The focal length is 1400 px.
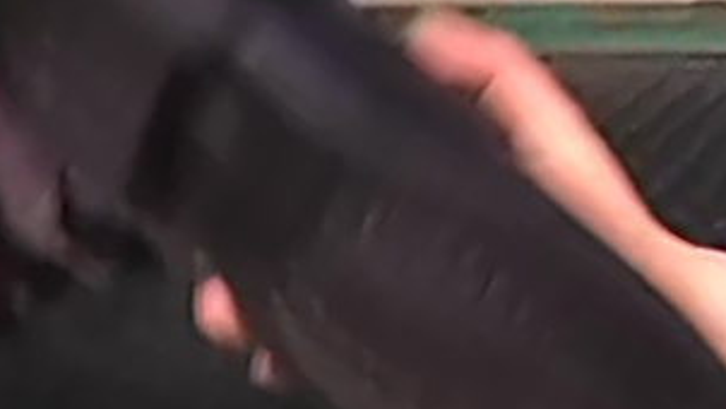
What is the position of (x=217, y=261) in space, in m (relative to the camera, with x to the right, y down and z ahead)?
(-0.045, 0.018, 0.444)

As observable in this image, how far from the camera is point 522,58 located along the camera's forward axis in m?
0.46

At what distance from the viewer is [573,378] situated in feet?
1.25

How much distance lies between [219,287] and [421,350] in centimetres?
8.1

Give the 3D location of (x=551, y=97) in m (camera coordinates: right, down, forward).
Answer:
(0.062, -0.035, 0.456)

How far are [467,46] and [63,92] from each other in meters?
0.13

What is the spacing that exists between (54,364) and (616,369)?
427mm

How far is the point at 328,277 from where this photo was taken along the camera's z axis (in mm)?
406

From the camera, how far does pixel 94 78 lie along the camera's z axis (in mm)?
444

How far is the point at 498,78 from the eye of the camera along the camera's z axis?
1.513 ft

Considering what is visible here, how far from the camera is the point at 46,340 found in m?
0.75

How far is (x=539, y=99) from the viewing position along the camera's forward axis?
0.46 metres

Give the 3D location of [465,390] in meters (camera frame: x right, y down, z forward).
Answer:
(0.029, 0.053, 0.395)

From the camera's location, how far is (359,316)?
403 millimetres

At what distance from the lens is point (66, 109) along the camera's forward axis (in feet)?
1.49

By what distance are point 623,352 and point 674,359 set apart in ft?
0.05

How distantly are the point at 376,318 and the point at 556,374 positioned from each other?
5.4cm
